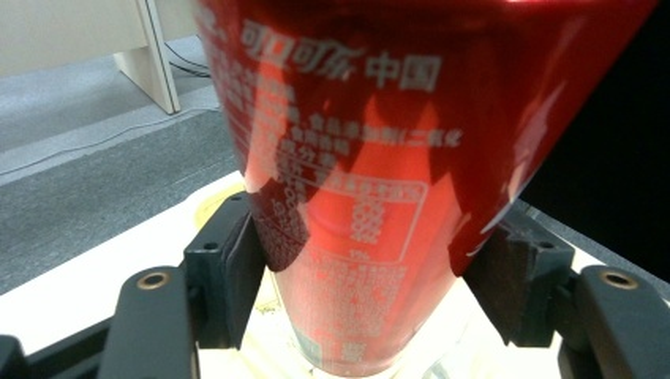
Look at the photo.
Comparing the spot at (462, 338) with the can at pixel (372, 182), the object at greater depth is the spot at (462, 338).
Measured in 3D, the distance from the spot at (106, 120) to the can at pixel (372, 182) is 178.2 cm.
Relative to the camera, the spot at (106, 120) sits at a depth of 148.9 cm.
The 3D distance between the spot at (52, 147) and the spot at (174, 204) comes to 61.0 cm.
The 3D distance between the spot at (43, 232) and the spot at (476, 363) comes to 130.0 cm.
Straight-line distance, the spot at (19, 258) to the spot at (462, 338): 129.5 cm.
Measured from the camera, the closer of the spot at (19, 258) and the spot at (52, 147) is the spot at (19, 258).
